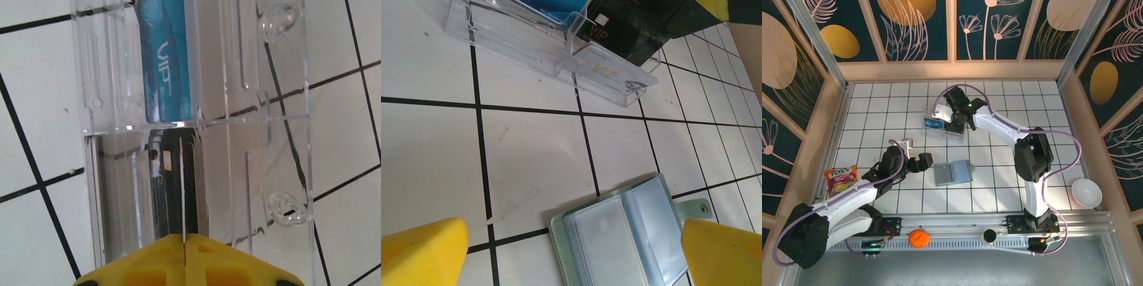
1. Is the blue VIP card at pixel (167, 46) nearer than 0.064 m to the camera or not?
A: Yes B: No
B
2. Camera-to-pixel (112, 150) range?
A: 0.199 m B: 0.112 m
A
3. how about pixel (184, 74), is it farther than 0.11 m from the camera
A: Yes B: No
A
